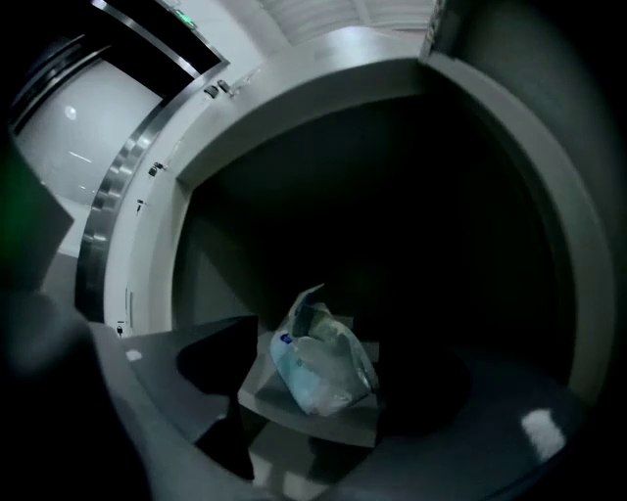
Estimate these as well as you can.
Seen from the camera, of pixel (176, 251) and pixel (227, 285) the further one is pixel (227, 285).
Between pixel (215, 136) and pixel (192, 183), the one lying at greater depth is pixel (192, 183).
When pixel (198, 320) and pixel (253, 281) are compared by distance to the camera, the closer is pixel (198, 320).
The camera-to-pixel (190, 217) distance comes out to one hundred forty-three millimetres.
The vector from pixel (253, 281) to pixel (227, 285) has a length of fifty-two millimetres.
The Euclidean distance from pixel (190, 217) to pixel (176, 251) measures forty-five millimetres.
